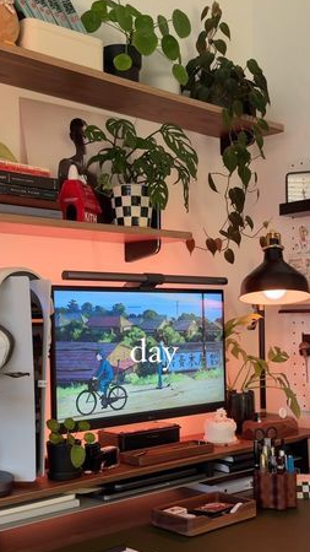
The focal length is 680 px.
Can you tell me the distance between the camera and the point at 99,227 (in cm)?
169

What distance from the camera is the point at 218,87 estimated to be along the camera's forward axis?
6.84ft

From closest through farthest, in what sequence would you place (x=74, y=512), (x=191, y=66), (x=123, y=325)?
(x=74, y=512), (x=123, y=325), (x=191, y=66)

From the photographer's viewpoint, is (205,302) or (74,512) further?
(205,302)

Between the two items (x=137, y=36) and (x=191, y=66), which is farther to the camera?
(x=191, y=66)

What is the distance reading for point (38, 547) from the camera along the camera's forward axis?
4.63ft

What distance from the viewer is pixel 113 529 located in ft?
5.02

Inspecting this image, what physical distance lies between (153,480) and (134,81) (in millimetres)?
1039

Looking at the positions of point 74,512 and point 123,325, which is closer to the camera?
point 74,512

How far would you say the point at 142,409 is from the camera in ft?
5.89

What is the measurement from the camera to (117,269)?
1.99 metres

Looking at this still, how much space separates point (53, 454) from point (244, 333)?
3.58 feet

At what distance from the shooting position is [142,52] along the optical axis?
71.4 inches

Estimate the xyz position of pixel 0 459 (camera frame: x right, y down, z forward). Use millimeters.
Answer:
(-325, 386, 1407)

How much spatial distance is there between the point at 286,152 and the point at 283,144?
3cm

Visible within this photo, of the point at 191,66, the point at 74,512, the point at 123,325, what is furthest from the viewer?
the point at 191,66

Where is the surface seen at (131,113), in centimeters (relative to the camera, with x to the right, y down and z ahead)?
(-7, -47, 203)

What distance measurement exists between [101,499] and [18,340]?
1.38ft

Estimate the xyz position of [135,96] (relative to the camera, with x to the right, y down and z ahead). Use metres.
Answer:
(-0.05, -0.48, 1.87)

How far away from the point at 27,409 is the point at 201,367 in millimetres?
679

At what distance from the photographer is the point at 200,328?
1974 mm

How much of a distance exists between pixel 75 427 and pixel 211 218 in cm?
101

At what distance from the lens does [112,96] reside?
1868mm
